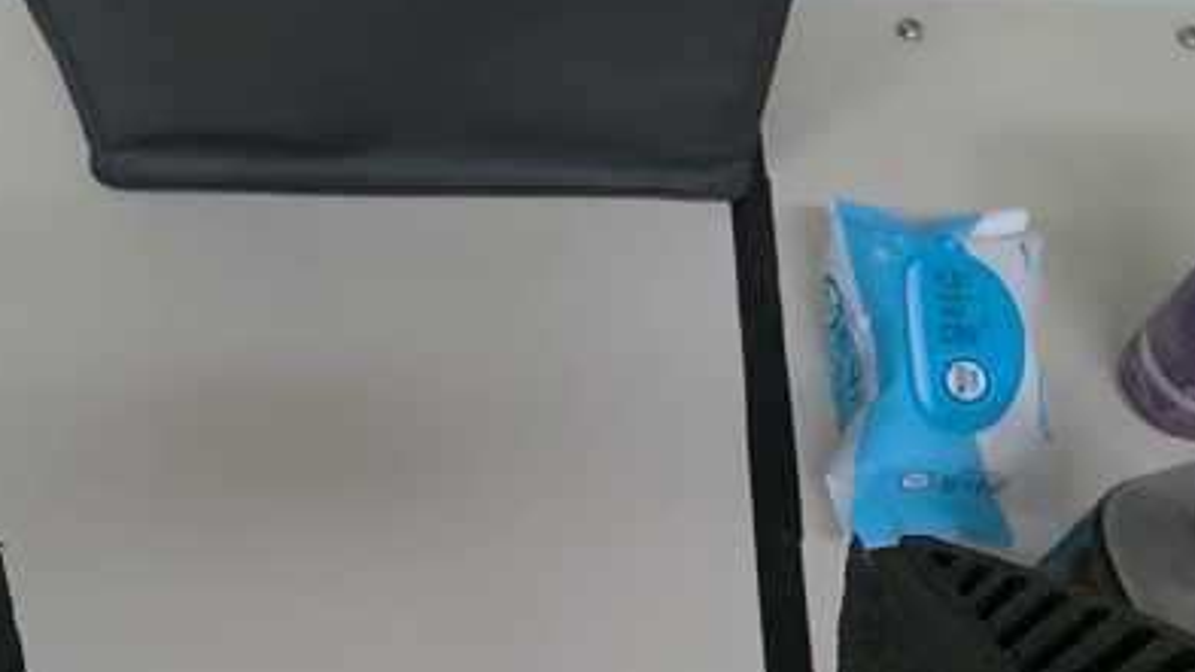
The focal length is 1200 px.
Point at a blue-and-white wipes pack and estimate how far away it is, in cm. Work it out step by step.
Position in the image: (928, 302)
Opposite edges: (836, 380), (1039, 376)
Size in the image = √((1039 − 836)² + (380 − 376)²) = 203 px
Real size ≈ 7.6 cm
Depth = focal length × real size / size in the image = 1200 × 7.6 / 203 = 44.9 cm
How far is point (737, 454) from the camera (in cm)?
48.9
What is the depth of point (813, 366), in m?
0.507
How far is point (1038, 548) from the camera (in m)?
0.447
